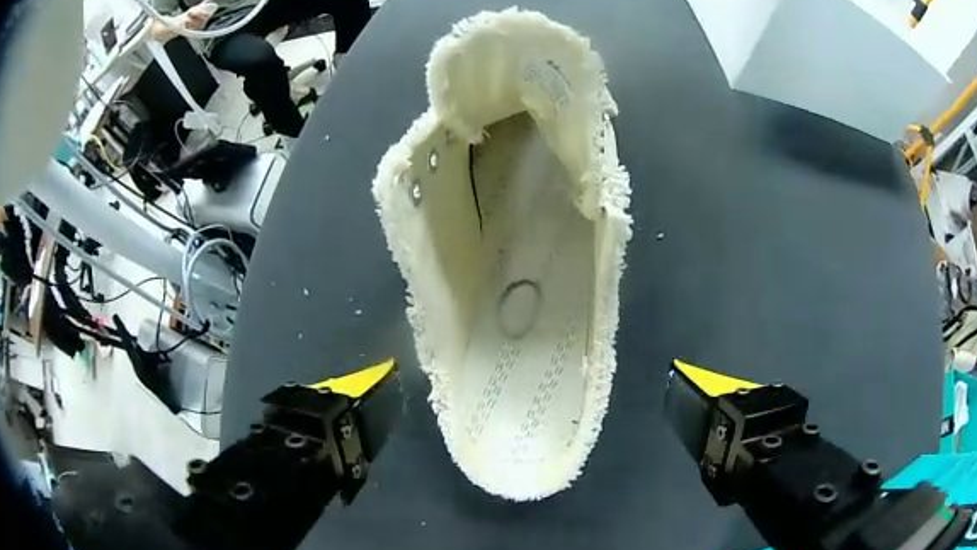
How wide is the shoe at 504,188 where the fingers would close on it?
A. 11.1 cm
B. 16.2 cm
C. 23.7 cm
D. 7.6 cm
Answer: D. 7.6 cm
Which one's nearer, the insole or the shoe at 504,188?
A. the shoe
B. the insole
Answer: B. the insole
